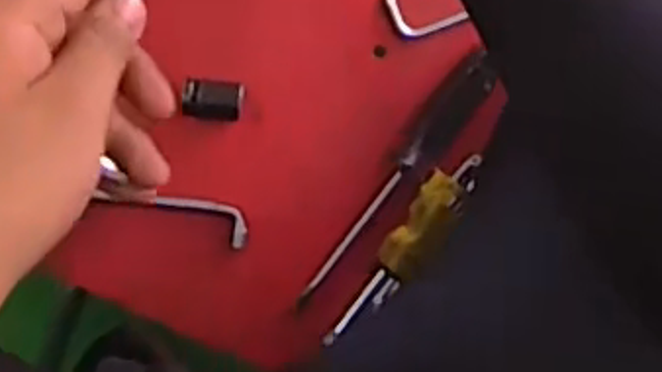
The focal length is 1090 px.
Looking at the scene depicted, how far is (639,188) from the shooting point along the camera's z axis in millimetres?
426

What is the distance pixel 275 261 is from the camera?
73.2 centimetres

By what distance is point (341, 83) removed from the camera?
737 millimetres

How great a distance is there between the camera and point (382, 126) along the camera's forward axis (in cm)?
73.6

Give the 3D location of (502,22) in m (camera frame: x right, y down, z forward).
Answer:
(0.073, -0.069, 0.458)

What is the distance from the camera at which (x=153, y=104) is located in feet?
1.368

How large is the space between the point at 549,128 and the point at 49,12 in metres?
0.207

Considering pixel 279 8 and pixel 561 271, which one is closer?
pixel 561 271

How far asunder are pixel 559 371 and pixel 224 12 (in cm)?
33.6

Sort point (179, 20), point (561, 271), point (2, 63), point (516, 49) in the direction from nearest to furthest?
1. point (2, 63)
2. point (516, 49)
3. point (561, 271)
4. point (179, 20)

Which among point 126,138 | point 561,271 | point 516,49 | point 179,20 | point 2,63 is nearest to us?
point 2,63

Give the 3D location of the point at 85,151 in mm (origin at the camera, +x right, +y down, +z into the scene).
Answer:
(-82, -12, 370)

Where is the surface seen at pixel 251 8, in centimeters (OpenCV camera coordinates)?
(-5.3, -11.8, 72.7)

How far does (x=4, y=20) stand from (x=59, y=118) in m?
0.038

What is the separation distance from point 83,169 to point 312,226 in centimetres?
37.3

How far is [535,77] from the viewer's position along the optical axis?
1.490 ft

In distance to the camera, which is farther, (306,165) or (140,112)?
(306,165)

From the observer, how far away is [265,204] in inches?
28.86

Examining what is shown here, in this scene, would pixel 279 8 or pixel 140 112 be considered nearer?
pixel 140 112

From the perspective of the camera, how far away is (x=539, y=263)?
547mm

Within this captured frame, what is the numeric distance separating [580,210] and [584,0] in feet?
0.286

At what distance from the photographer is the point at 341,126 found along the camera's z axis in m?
0.737

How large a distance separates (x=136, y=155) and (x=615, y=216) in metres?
0.191
